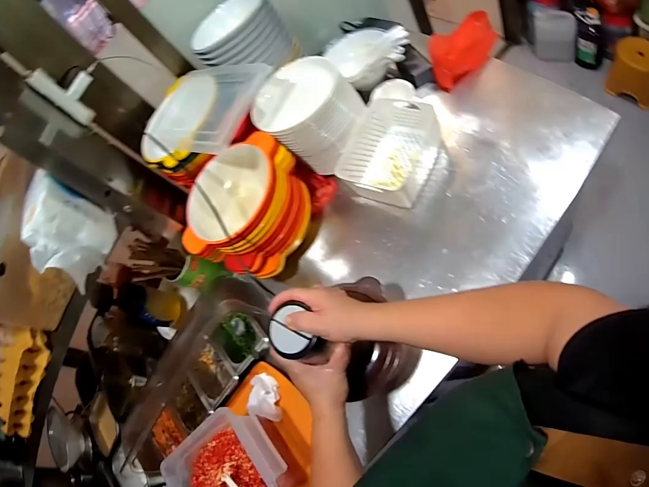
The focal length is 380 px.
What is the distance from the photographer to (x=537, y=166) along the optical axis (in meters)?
0.608

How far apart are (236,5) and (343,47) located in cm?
29.9

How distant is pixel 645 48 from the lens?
1023 mm

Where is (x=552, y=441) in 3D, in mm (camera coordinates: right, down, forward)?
(132, 126, 177)

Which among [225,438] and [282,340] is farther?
[225,438]

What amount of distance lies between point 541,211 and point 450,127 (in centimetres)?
27.7

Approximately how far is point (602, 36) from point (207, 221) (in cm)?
178.5

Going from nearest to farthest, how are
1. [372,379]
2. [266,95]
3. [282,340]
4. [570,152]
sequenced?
1. [282,340]
2. [372,379]
3. [570,152]
4. [266,95]

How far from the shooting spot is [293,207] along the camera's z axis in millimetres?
691

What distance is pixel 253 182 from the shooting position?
717 millimetres

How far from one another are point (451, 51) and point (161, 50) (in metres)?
0.658

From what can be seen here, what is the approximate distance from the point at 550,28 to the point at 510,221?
1366 mm

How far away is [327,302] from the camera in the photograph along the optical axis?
432mm

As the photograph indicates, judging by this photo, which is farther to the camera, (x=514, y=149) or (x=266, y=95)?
(x=266, y=95)

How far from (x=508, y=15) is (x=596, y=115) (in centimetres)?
126.9

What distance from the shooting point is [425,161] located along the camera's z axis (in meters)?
0.662

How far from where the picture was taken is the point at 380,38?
2.572 ft

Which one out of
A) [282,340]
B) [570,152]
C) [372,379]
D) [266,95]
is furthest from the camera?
[266,95]

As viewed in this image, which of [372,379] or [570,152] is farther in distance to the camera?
[570,152]

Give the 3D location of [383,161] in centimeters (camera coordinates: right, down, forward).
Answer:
(11.9, -17.0, 76.0)

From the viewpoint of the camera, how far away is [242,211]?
73.0cm

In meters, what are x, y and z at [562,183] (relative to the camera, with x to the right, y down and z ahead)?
(0.424, -0.110, 0.577)

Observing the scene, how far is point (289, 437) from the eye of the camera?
663mm
